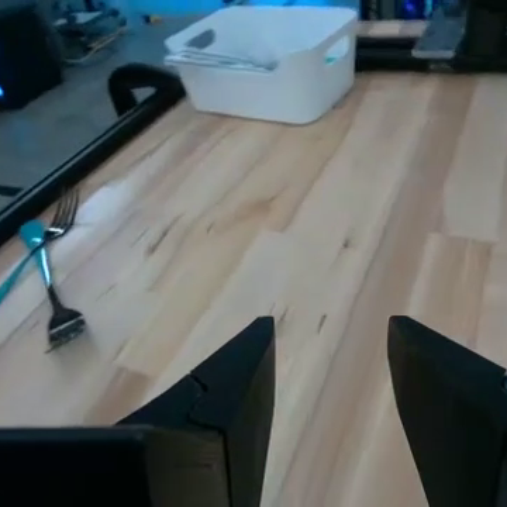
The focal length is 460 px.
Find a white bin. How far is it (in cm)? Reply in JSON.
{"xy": [221, 83], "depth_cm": 51.6}
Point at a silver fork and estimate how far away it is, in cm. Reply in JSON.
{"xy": [68, 321], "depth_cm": 32.3}
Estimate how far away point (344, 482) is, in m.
0.23
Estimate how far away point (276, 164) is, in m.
0.45
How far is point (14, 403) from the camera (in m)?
0.29
